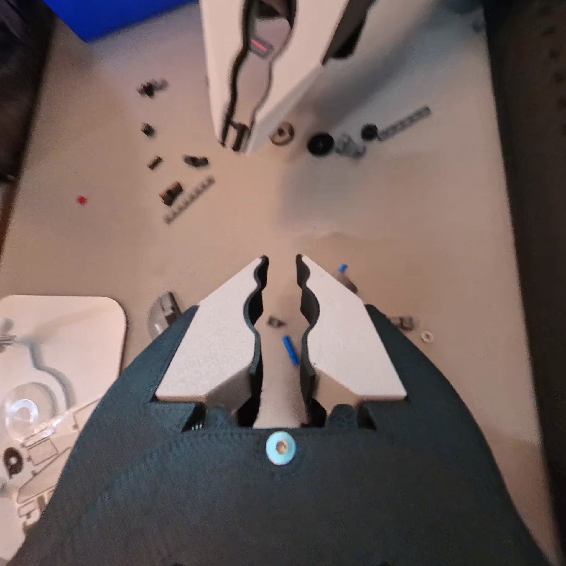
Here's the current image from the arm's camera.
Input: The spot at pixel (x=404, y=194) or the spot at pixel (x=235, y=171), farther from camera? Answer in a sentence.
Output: Between the spot at pixel (x=404, y=194) and the spot at pixel (x=235, y=171), the one lying at greater depth is the spot at pixel (x=235, y=171).
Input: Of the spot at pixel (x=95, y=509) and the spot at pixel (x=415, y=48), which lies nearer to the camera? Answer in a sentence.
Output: Between the spot at pixel (x=415, y=48) and the spot at pixel (x=95, y=509), the nearer to the camera turns out to be the spot at pixel (x=95, y=509).
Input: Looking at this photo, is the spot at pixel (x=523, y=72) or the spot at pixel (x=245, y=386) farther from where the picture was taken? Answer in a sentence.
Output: Ranking the spot at pixel (x=523, y=72) and the spot at pixel (x=245, y=386) by depth, the farther comes out as the spot at pixel (x=523, y=72).
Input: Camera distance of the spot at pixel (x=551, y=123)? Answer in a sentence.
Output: Along the camera's viewing axis, the spot at pixel (x=551, y=123) is 17.0cm out.
